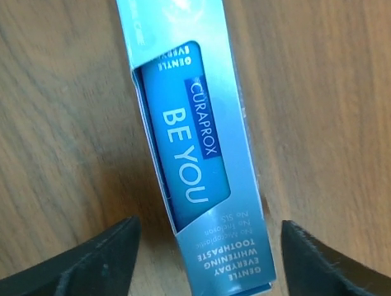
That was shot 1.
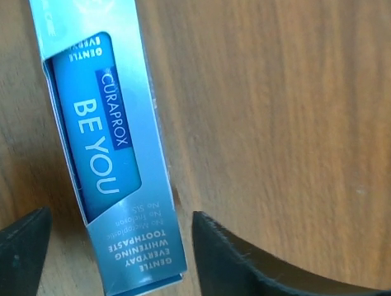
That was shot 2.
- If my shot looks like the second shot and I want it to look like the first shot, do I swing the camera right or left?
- Left.
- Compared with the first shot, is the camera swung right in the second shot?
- Yes.
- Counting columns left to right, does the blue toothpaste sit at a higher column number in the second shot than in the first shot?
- No.
